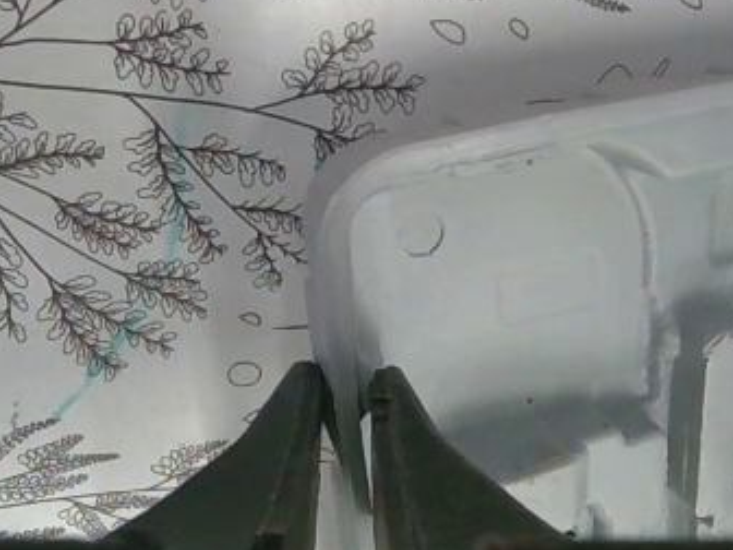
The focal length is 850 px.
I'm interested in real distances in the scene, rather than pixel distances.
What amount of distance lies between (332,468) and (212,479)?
68 mm

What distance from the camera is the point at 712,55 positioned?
0.162 meters

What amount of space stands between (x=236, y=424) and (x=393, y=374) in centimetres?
4.5

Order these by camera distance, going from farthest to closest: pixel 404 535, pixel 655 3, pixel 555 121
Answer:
pixel 655 3
pixel 555 121
pixel 404 535

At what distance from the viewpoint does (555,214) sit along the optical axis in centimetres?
15.3

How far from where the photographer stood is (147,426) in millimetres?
164

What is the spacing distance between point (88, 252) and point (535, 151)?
7.8 cm

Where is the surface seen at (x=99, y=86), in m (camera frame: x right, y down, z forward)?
(-0.044, -0.031, 0.138)

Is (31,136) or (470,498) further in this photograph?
(31,136)

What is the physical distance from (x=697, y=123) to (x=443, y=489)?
8.2 cm

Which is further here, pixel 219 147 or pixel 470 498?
pixel 219 147

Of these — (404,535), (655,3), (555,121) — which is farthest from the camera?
(655,3)

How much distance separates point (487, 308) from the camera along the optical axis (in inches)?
6.14

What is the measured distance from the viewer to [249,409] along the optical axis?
16.7 centimetres

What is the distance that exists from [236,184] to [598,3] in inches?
2.87

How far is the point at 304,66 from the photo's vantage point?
5.70 inches

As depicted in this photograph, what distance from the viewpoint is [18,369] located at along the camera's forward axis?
0.153 meters

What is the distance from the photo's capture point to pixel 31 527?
0.166 m

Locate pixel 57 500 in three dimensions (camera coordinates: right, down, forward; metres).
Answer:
(-0.060, 0.044, 0.165)

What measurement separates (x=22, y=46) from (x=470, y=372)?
0.095 meters

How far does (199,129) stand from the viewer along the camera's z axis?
0.145m

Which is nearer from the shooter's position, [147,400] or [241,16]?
[241,16]

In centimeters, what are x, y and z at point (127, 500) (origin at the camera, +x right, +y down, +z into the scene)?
(-4.8, 4.5, 16.9)
